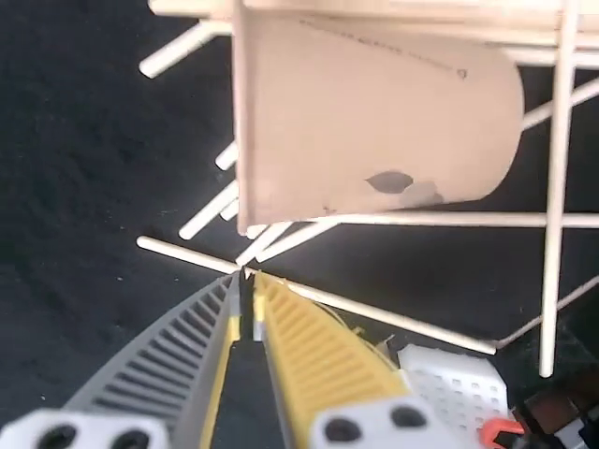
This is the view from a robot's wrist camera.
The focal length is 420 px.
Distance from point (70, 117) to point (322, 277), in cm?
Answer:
14 centimeters.
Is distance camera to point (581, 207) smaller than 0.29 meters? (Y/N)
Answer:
Y.
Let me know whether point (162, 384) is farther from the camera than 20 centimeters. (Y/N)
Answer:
N.
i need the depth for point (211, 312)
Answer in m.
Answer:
0.11 meters.
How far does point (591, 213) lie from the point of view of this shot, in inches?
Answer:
8 inches.
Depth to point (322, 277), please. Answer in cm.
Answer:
22 centimeters.
